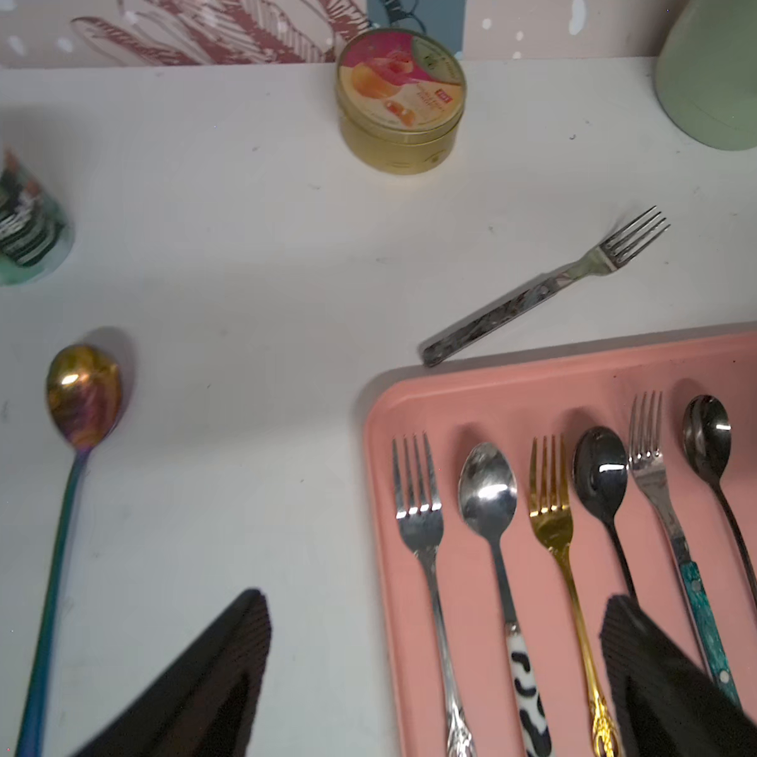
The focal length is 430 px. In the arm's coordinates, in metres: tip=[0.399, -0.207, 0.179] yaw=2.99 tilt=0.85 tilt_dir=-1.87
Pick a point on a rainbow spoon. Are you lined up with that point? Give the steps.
Rainbow spoon: at (84, 393)
Spot straight below the gripper: (394, 570)
Error right in the image ≈ -0.176 m
Error up in the image ≈ 0.087 m
Image right, in the arm's axes = (cos(yaw), sin(yaw)) = (cos(2.99), sin(2.99)) = (-0.989, 0.151)
Image up, in the arm's axes = (-sin(yaw), cos(yaw)) = (-0.151, -0.989)
Move = error right × image right + error up × image up = -0.176 × (-0.989, 0.151) + 0.087 × (-0.151, -0.989) = (0.161, -0.113) m
Goal = tip + move = (0.399, -0.207) + (0.161, -0.113) = (0.560, -0.320) m
Length of the move = √(0.161² + (-0.113)²) = 0.197 m
Lined up (within 0.02 m)? 0.197 ≥ 0.02, so no
